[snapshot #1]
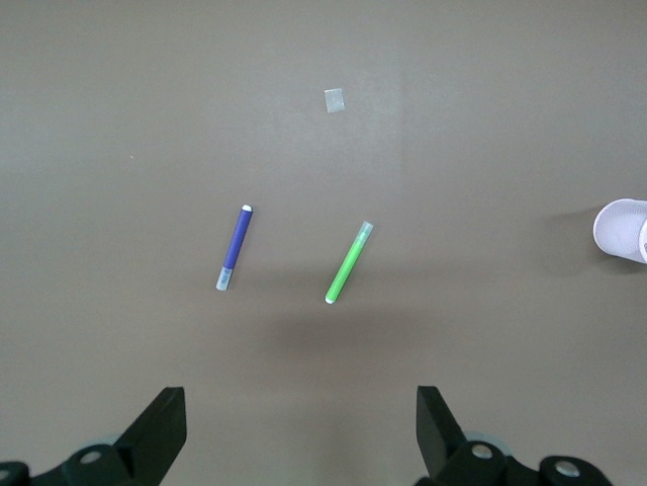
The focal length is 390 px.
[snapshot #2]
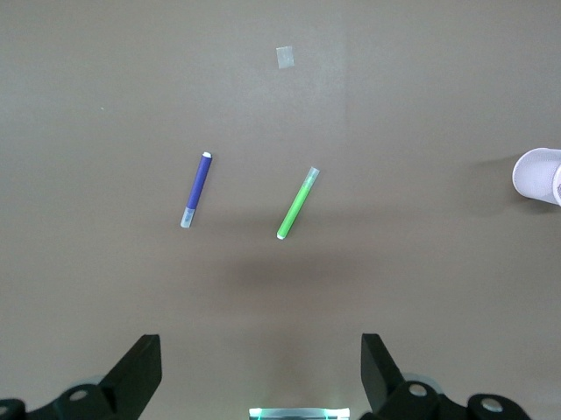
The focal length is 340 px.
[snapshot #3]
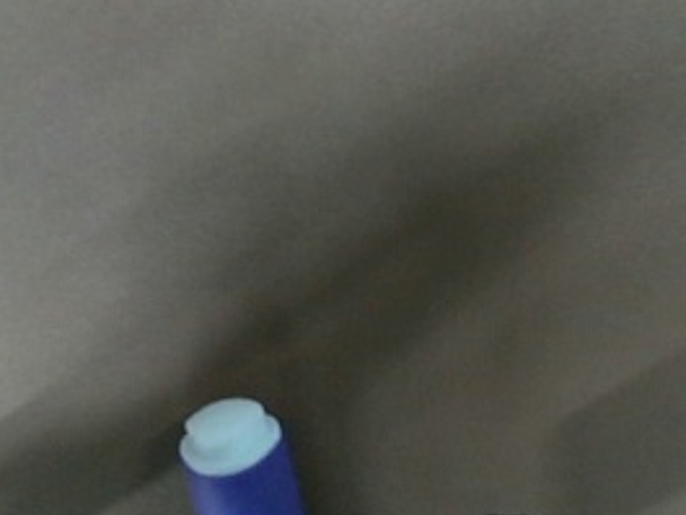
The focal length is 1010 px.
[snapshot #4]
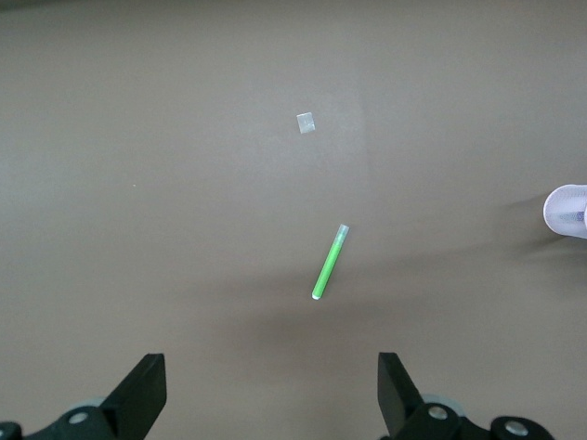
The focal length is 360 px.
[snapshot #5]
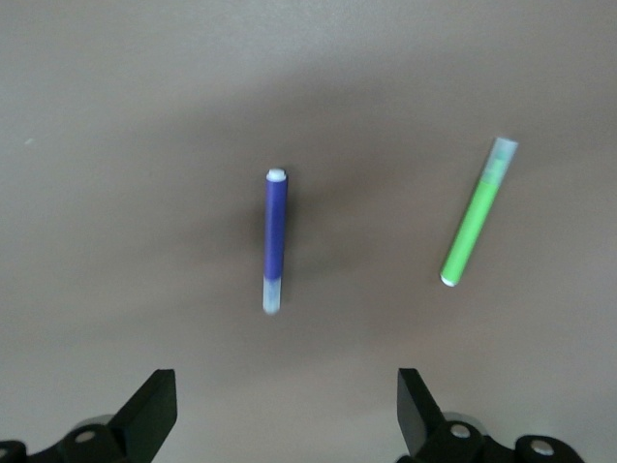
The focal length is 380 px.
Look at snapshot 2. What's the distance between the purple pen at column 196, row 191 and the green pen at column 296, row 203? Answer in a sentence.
Measured in 3D, the distance from the purple pen at column 196, row 191 to the green pen at column 296, row 203 is 6.5 in.
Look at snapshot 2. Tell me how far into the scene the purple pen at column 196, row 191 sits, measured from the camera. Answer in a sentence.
From where the picture was taken, the purple pen at column 196, row 191 is about 22.1 in away.
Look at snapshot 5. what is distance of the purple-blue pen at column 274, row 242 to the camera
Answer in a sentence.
From the lens, the purple-blue pen at column 274, row 242 is about 12.3 in away.
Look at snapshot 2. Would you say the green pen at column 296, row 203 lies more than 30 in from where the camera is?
no
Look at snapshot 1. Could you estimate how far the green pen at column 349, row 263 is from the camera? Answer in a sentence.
The camera is separated from the green pen at column 349, row 263 by 22.3 in.
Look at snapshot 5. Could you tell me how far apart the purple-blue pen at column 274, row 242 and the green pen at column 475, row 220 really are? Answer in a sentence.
The 3D distance between the purple-blue pen at column 274, row 242 and the green pen at column 475, row 220 comes to 6.5 in.
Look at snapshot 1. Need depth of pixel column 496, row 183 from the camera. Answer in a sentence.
Pixel column 496, row 183 has a depth from the camera of 21.7 in.
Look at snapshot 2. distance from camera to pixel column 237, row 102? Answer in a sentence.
The camera sees pixel column 237, row 102 at a depth of 21.0 in.
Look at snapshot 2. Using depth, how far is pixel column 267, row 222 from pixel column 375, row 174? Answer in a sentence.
A straight line from pixel column 267, row 222 to pixel column 375, row 174 would be 7.7 in long.
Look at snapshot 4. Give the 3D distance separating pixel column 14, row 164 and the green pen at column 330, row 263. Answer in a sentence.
The straight-line distance between pixel column 14, row 164 and the green pen at column 330, row 263 is 22.0 in.
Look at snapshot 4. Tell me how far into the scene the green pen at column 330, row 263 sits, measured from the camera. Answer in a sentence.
The green pen at column 330, row 263 has a depth from the camera of 23.1 in.
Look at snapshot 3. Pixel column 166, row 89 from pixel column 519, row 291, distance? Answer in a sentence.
The real-world distance between pixel column 166, row 89 and pixel column 519, row 291 is approximately 2.3 in.
